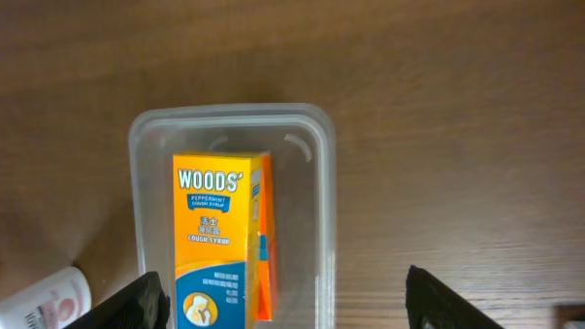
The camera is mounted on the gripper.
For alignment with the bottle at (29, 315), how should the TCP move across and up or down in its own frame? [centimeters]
21.3 centimeters left / 15.6 centimeters down
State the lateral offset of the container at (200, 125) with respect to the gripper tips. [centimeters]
4.7 centimeters left
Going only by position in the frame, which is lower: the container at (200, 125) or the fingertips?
the fingertips
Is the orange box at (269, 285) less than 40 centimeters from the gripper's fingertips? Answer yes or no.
yes
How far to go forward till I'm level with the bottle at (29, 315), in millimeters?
123 millimeters
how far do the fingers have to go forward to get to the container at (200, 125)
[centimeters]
12.6 centimeters
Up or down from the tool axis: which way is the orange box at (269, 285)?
down
